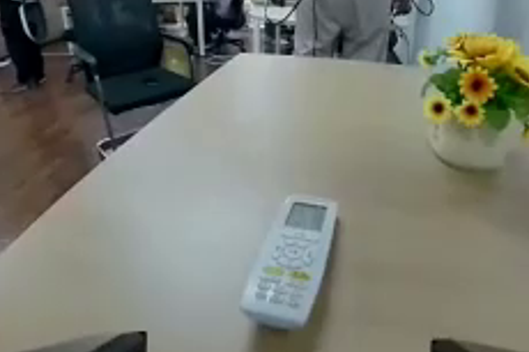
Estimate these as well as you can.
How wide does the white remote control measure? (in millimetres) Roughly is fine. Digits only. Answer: 53
